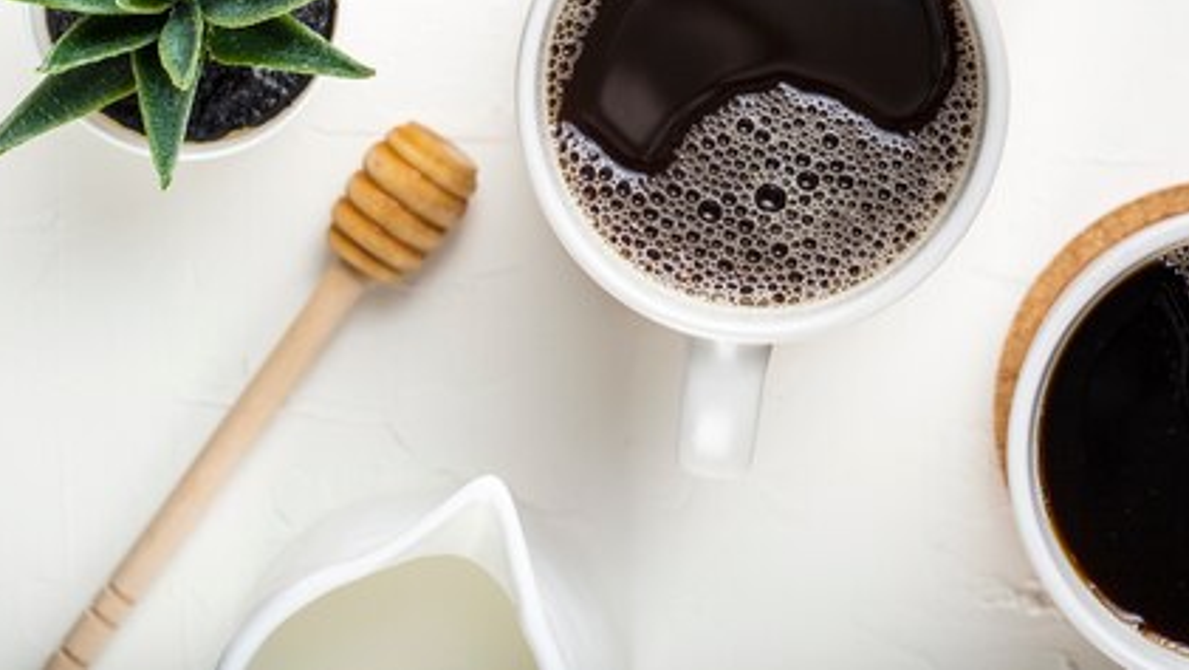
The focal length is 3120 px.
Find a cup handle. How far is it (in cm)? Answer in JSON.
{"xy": [721, 405], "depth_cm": 57.4}
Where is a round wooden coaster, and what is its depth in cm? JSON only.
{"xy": [1102, 244], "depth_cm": 62.1}
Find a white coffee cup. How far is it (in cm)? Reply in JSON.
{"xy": [738, 326], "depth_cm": 58.3}
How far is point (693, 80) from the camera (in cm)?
59.7
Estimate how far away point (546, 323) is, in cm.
64.6
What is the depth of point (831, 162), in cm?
60.1
